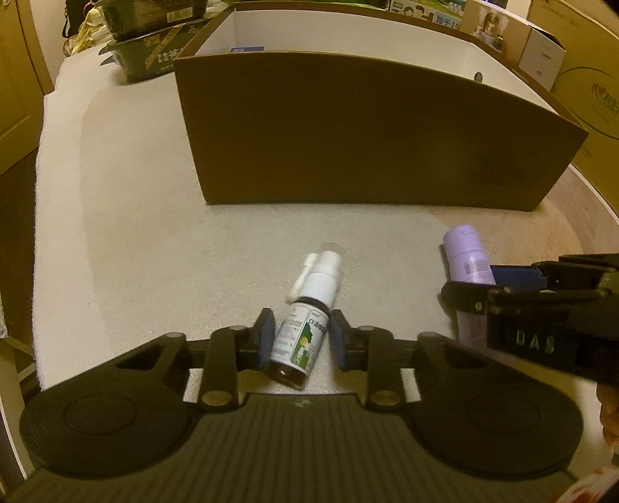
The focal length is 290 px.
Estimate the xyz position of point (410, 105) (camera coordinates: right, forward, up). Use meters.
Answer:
(0.065, 0.151, 0.084)

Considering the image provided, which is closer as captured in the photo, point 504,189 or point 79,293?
point 79,293

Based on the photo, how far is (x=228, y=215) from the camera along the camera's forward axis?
21.3cm

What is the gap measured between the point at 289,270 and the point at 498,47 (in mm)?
419

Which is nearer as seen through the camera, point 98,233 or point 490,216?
point 98,233

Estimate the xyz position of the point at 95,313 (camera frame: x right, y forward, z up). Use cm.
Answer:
(-14.5, 16.1, -4.8)

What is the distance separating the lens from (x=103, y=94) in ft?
1.125

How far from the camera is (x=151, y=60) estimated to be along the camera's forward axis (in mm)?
346

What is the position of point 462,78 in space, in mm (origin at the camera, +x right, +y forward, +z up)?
(95, 131, 99)

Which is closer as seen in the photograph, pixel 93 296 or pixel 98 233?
pixel 93 296

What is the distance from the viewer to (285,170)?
0.193m

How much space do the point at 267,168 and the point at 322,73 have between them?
0.077 m

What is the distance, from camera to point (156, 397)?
0.056m

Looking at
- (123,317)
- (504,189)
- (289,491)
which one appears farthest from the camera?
(504,189)

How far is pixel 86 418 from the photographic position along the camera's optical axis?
4.2 cm

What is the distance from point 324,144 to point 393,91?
5.5cm

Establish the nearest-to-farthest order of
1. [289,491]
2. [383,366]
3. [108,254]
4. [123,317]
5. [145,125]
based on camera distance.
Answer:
[289,491] → [383,366] → [123,317] → [108,254] → [145,125]

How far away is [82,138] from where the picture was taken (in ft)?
0.898

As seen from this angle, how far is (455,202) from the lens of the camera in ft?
0.751

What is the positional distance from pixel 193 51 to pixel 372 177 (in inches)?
6.08

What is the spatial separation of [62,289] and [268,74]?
214mm

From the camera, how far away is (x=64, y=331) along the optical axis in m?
0.150

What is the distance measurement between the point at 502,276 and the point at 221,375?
0.173 meters
